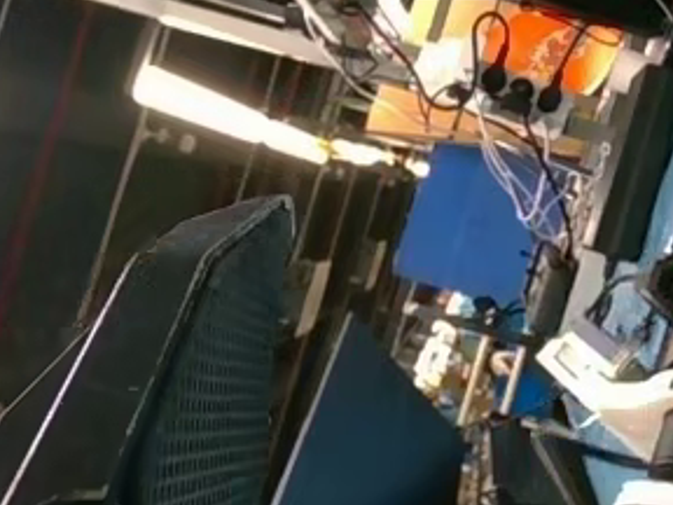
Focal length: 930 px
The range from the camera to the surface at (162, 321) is 0.075 m.
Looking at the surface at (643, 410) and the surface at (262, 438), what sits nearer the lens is the surface at (262, 438).
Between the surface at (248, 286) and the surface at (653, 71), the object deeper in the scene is the surface at (653, 71).
